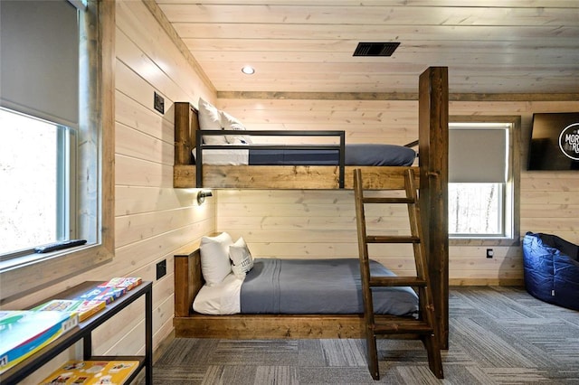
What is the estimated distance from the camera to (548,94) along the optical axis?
12.5 feet

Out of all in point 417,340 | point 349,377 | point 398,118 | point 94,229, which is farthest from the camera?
point 398,118

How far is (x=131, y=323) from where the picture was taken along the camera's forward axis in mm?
1781

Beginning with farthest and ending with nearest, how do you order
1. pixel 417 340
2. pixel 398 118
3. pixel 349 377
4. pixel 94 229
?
1. pixel 398 118
2. pixel 417 340
3. pixel 349 377
4. pixel 94 229

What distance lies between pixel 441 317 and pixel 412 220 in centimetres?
77

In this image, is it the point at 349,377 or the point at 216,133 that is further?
the point at 216,133

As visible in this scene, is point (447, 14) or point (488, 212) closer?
point (447, 14)

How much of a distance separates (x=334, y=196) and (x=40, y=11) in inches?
124

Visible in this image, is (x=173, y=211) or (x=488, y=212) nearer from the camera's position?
(x=173, y=211)

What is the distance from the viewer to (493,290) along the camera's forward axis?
3.62 metres

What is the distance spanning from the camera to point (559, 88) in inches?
142

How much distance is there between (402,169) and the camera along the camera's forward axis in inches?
92.5

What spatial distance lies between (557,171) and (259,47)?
409 centimetres

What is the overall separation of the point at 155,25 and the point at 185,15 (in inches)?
9.7

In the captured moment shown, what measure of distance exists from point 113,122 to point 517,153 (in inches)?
178

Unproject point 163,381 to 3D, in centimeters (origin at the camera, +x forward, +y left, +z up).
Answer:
(187, 82, -123)

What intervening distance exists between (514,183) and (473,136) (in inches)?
31.8

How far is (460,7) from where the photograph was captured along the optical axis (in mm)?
2066

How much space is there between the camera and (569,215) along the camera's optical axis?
12.4 feet

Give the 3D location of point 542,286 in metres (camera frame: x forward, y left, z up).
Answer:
(3.26, -2.86, -1.07)

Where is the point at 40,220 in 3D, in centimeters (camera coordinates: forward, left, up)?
(128, 110, -12)

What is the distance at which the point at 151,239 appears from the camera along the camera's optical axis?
2.02m

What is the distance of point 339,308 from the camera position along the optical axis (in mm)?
2402
